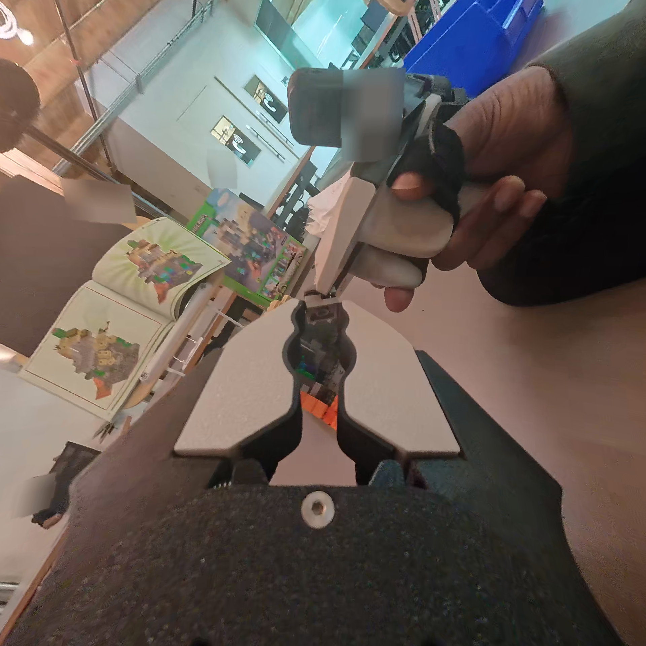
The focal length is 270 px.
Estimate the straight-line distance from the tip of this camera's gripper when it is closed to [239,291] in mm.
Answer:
595

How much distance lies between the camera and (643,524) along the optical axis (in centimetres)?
11.1

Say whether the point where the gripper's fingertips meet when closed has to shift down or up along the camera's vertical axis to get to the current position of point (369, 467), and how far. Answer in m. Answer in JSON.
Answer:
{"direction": "down", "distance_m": 0.048}

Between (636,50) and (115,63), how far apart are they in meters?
5.847

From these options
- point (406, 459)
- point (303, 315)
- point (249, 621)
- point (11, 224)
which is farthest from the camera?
point (11, 224)

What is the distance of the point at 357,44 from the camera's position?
4.933 metres

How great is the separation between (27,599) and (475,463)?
7.487 ft

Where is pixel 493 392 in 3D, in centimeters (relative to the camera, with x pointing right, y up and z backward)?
(11.5, -4.6, -18.2)

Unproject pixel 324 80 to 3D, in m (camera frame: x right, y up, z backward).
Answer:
(0.001, 0.163, -0.182)

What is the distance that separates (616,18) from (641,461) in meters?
0.201

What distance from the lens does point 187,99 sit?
171.33 inches

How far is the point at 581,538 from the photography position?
12.1 cm

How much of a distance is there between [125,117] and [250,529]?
18.740 feet

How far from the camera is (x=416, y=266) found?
0.546 feet

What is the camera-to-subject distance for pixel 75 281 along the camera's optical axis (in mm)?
504

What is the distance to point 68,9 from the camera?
2981 mm

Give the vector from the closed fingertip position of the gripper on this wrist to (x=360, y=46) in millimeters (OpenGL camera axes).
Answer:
(689, 5050, -4823)

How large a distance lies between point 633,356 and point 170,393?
21.2 cm

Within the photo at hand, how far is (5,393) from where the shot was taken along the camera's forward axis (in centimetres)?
330.4

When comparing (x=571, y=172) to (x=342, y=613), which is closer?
(x=342, y=613)

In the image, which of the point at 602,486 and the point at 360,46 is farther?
the point at 360,46

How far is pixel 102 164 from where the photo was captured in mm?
4805

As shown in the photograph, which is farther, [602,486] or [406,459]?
[602,486]

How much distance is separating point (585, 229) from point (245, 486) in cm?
23.3

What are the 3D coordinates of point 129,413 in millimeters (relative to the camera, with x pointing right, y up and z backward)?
(-2601, -1211, -3634)

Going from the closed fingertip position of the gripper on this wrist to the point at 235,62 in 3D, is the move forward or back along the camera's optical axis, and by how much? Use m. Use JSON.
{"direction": "forward", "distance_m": 4.572}

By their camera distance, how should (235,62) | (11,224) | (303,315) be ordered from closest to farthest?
(303,315), (11,224), (235,62)
